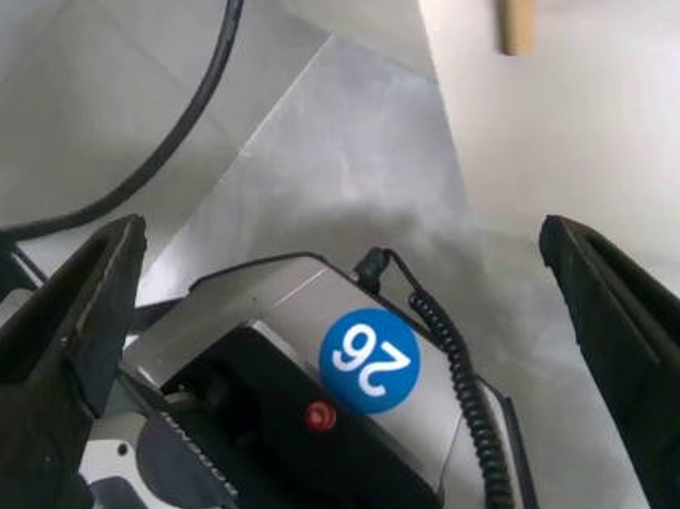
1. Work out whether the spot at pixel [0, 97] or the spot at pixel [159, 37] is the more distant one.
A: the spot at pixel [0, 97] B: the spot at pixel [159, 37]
B: the spot at pixel [159, 37]
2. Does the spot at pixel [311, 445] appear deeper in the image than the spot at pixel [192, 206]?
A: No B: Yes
A: No
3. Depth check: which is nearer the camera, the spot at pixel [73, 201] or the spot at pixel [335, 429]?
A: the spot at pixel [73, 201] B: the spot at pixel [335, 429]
B: the spot at pixel [335, 429]
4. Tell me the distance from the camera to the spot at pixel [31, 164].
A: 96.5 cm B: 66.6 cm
B: 66.6 cm
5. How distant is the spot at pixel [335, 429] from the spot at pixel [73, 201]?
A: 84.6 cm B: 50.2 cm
B: 50.2 cm
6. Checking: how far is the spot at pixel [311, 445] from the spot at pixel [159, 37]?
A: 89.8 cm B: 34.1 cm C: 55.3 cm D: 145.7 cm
C: 55.3 cm
